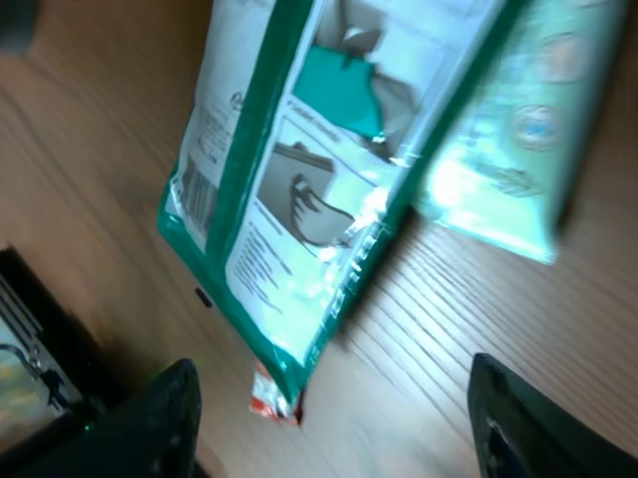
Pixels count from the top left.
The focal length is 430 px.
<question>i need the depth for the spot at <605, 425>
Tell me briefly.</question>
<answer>Roughly 158 mm from the viewpoint.</answer>
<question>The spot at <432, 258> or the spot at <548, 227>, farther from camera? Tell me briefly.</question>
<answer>The spot at <432, 258>.</answer>
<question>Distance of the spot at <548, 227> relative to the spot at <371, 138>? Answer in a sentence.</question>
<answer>I get 64 mm.</answer>
